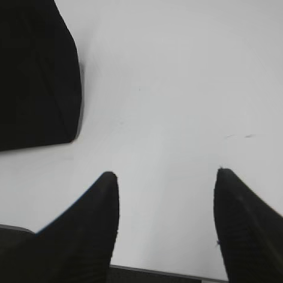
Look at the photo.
- Which side would I find the black bag at (26, 78) on relative to my fingers, left or right?
- Left
- how far till the fingertips are even with the black bag at (26, 78)
No need to be exact. Write numbers in words.
- Eighteen centimetres
